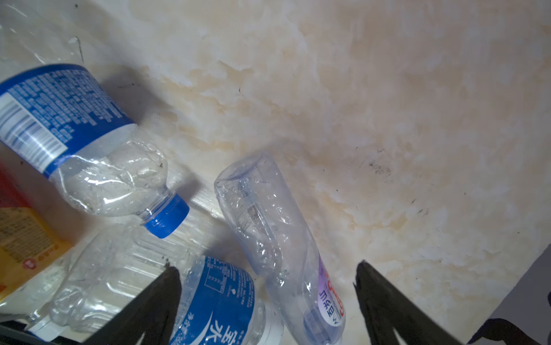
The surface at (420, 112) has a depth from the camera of 18.3 centimeters.
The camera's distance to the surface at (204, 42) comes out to 15.0 centimeters.
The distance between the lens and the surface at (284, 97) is 16.5 centimeters.
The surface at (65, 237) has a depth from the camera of 16.5 centimeters.
